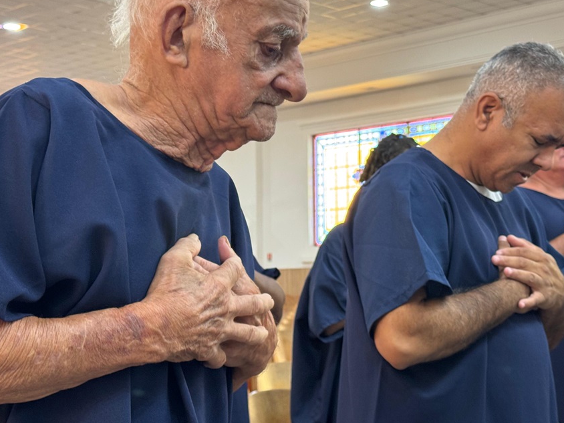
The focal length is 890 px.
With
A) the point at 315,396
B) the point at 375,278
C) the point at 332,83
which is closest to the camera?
the point at 375,278

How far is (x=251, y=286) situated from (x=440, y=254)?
84 centimetres

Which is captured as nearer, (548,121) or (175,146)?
(175,146)

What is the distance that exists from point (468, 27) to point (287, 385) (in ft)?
20.6

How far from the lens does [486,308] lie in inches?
82.7

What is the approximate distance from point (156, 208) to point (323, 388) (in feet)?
7.58

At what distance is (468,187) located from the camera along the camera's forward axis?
2.31m

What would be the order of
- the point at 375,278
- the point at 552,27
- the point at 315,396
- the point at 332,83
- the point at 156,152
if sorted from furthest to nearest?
the point at 332,83 → the point at 552,27 → the point at 315,396 → the point at 375,278 → the point at 156,152

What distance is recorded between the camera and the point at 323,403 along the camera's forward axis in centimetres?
349

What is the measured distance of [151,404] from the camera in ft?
4.29

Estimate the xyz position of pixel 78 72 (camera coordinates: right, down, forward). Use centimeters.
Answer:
(-273, -186, 1182)

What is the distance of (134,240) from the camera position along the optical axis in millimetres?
1287

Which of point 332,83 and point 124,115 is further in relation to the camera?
point 332,83

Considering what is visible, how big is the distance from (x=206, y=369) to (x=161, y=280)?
0.22m

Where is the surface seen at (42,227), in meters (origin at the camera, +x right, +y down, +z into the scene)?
(-0.32, 0.02, 1.19)

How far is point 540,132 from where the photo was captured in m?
2.34

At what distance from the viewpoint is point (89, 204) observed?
1.22 meters

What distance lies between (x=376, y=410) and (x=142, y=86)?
3.60 ft

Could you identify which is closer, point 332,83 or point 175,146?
point 175,146

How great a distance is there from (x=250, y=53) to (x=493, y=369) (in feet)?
3.80

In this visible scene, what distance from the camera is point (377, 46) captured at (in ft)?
34.4

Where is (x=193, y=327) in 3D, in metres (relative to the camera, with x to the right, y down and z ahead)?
(-0.13, 0.16, 1.27)

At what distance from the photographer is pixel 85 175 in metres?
1.23
